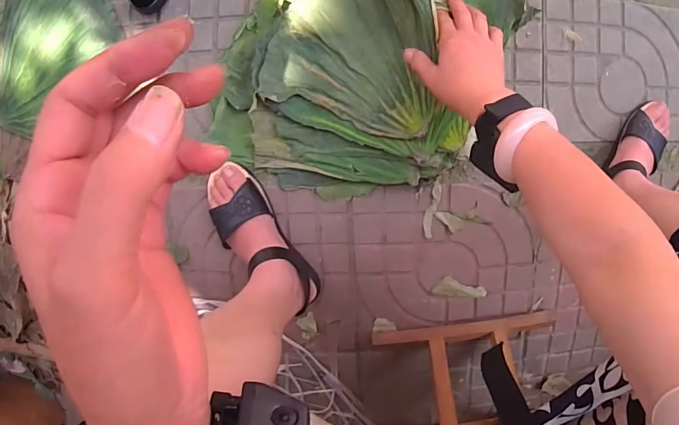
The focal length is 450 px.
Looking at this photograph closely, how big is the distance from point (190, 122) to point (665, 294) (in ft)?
2.08

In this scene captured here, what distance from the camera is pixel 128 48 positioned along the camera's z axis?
0.14m

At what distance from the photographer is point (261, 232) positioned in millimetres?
621

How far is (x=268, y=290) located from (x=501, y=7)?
1.458 ft

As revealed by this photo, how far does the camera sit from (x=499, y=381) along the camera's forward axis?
1.414ft

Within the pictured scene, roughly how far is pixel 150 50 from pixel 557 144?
34.7cm

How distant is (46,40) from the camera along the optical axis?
608mm

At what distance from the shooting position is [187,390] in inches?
5.87

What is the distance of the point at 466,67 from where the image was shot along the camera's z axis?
17.02 inches

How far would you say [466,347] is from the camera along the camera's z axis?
740mm

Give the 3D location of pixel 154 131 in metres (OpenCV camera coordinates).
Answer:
(-0.056, -0.022, 0.124)

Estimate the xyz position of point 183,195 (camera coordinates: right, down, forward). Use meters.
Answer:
(-0.250, -0.021, 0.686)

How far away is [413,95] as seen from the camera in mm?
548

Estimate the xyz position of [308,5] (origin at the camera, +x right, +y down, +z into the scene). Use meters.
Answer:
(-0.047, -0.259, 0.526)

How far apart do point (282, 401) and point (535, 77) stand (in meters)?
0.60

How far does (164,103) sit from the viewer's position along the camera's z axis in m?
0.13

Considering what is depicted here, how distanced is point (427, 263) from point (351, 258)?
12.0cm
